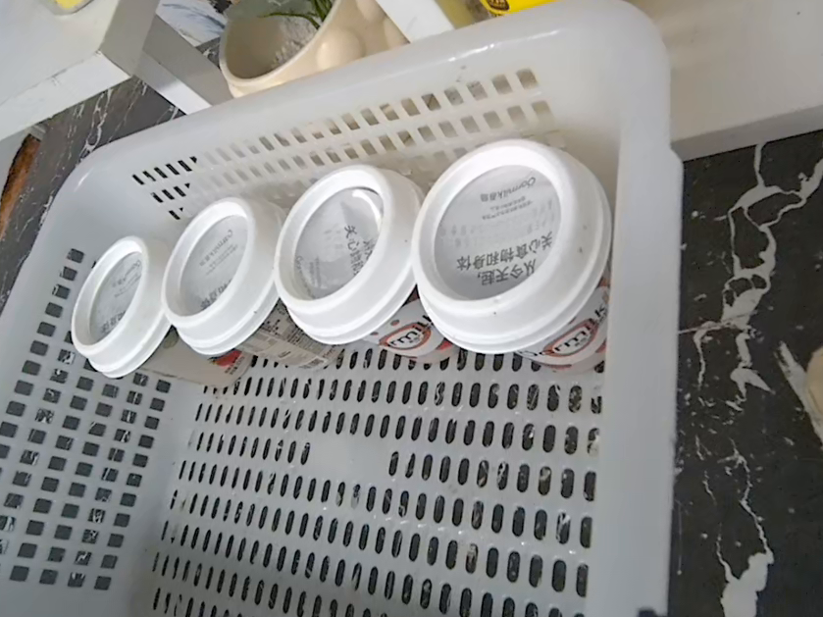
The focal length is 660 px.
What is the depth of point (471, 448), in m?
0.289
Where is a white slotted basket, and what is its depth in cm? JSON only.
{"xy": [423, 518], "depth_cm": 28.9}
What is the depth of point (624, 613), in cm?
14.0
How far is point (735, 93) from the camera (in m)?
0.276
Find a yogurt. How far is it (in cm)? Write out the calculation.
Location: (514, 215)
Edges: (508, 351), (517, 139)
Size in the image = √((517 - 508)² + (351 - 139)²) = 212 px
Physical size ≈ 7.0 cm
Depth = focal length × physical size / size in the image = 660 × 7.0 / 212 = 21.8 cm
